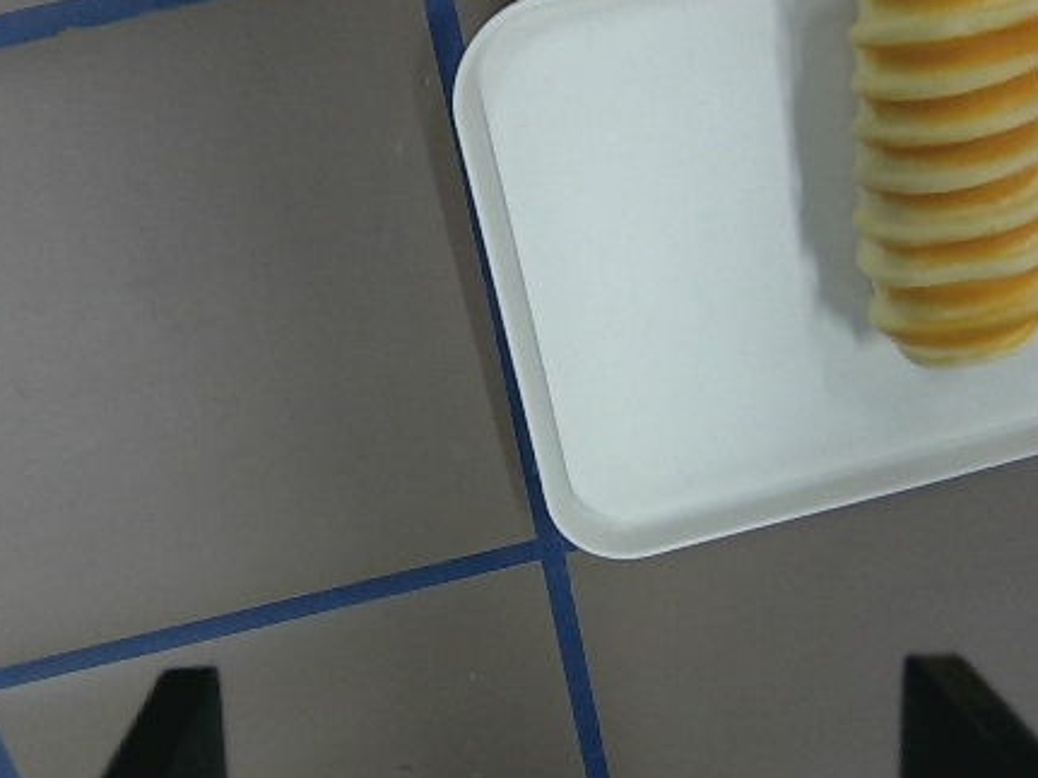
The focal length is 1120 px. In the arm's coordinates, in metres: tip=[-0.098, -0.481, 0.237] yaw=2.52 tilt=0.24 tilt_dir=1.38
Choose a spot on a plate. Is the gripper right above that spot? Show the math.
Plate: at (656, 114)
Going straight down, the gripper lands at: (433, 221)
Offset right in the picture ≈ 0.077 m
Offset up in the picture ≈ 0.035 m
Picture right, in the arm's axes = (cos(yaw), sin(yaw)) = (cos(2.52), sin(2.52)) = (-0.813, 0.582)
Picture up, in the arm's axes = (-sin(yaw), cos(yaw)) = (-0.582, -0.813)
Move = offset right * picture right + offset up * picture up = 0.077 * (-0.813, 0.582) + 0.035 * (-0.582, -0.813) = (-0.083, 0.016) m
Target = tip + move = (-0.098, -0.481) + (-0.083, 0.016) = (-0.181, -0.465) m
Distance to move = sqrt((-0.083)^2 + 0.016^2) = 0.085 m
Lined up (within 0.02 m)? 0.085 >= 0.02, so no
